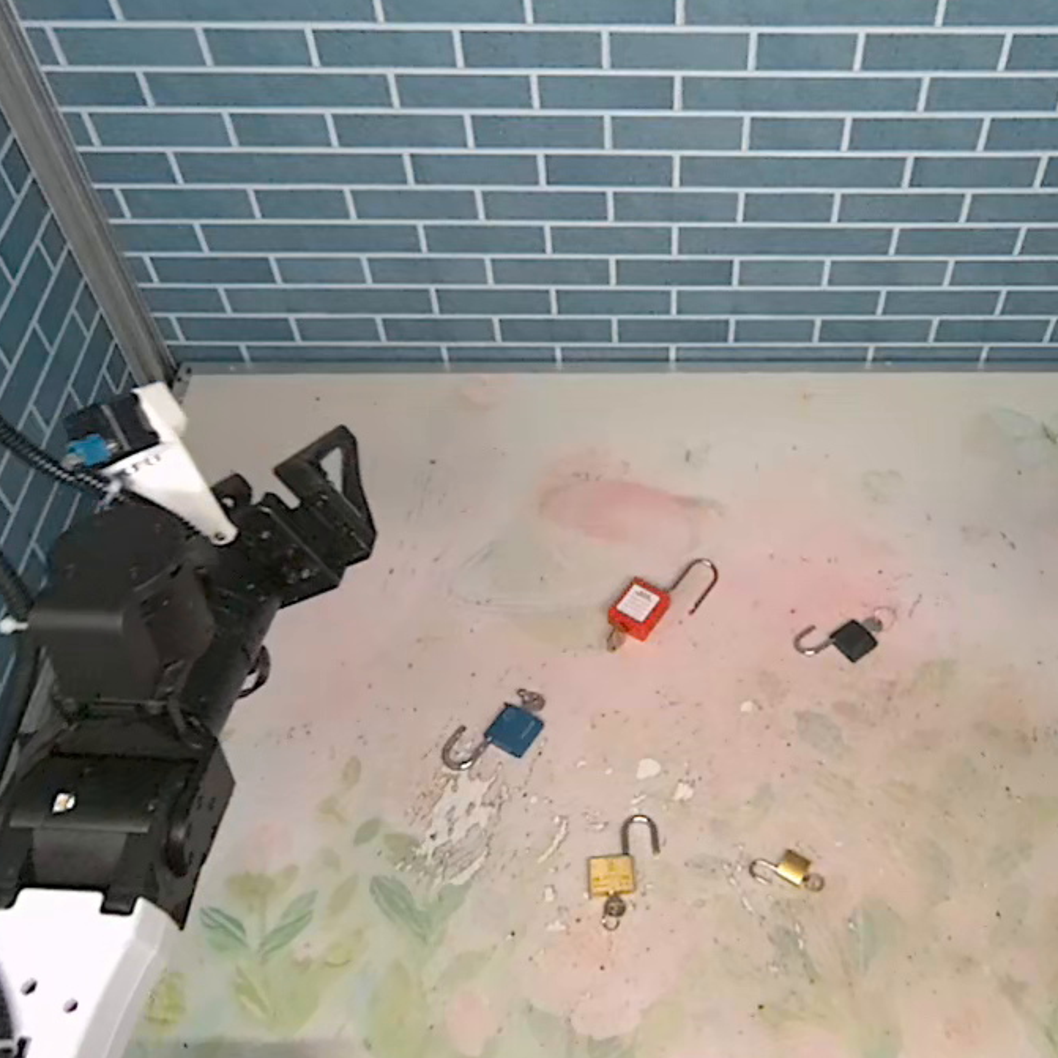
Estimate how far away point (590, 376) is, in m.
1.26
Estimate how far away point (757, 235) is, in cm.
114.2
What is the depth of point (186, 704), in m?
0.54
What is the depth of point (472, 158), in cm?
107.7
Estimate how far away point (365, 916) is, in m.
0.88
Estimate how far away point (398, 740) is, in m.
0.97
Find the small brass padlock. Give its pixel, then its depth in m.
(795, 868), 0.891 m
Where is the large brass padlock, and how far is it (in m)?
(607, 874), 0.886 m
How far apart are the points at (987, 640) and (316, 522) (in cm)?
63.5
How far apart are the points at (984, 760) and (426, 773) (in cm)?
45.8
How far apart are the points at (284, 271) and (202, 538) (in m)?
0.64
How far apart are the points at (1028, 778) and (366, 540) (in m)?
0.60
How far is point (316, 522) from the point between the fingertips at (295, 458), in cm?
9.2
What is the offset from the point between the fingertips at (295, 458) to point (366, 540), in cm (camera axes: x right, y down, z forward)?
6.1, 4.6, -6.9
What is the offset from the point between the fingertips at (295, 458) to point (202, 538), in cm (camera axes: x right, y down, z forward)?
-1.9, 4.4, -9.2
